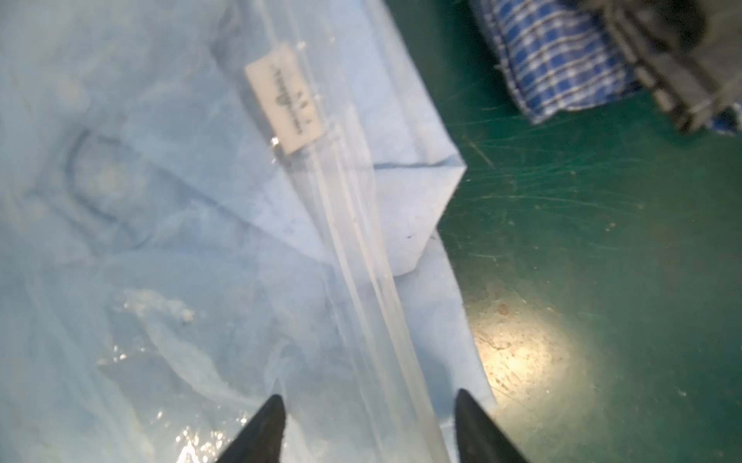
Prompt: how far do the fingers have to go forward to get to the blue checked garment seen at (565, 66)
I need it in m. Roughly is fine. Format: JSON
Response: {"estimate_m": 0.03}

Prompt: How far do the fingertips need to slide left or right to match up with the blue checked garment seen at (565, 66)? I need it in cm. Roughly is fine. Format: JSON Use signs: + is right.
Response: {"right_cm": 6}

